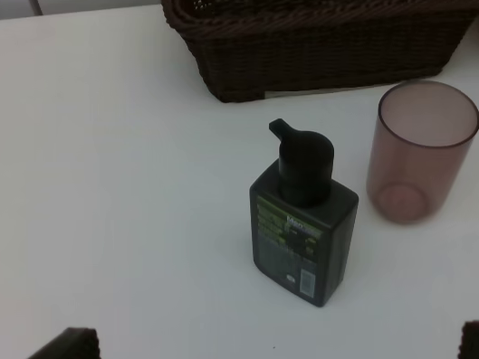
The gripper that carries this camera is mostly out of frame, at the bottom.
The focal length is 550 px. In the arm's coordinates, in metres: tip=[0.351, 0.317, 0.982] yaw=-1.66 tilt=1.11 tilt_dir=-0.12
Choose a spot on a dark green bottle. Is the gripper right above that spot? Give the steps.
Dark green bottle: at (303, 233)
Where the gripper would land: below the image
Offset right in the image ≈ 0.031 m
Offset up in the image ≈ 0.148 m
Image right, in the arm's axes = (cos(yaw), sin(yaw)) = (cos(-1.66), sin(-1.66)) = (-0.089, -0.996)
Image up, in the arm's axes = (-sin(yaw), cos(yaw)) = (0.996, -0.089)
Move = offset right × image right + offset up × image up = 0.031 × (-0.089, -0.996) + 0.148 × (0.996, -0.089) = (0.145, -0.044) m
Target = tip + move = (0.351, 0.317) + (0.145, -0.044) = (0.496, 0.273) m
Distance to move = √(0.145² + (-0.044)²) = 0.152 m
Lined up (within 0.02 m)? 0.152 ≥ 0.02, so no
